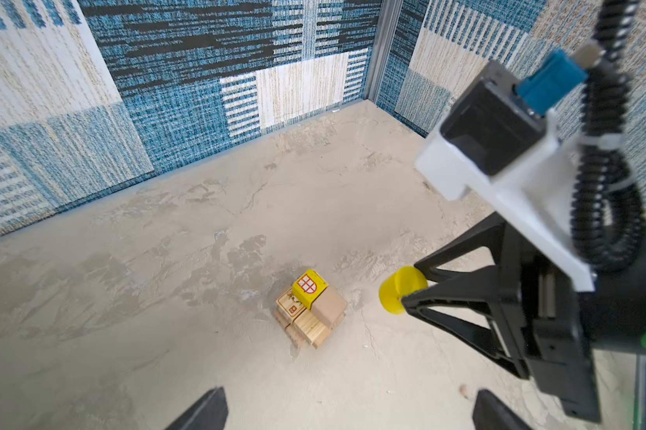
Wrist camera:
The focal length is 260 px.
<question>Could you tell me how far to the left or right the yellow cylinder is from the fingers (metres)? Positive means left.</question>
<answer>-0.05</answer>
<question>Could you tell me how far to the left or right the tan cube near (330, 306) is from the fingers (metres)? Positive means left.</question>
<answer>0.02</answer>
<question>What's the along-axis gap between the gripper tips and the tan cube near (330, 306) (metres)?</question>
<answer>0.16</answer>
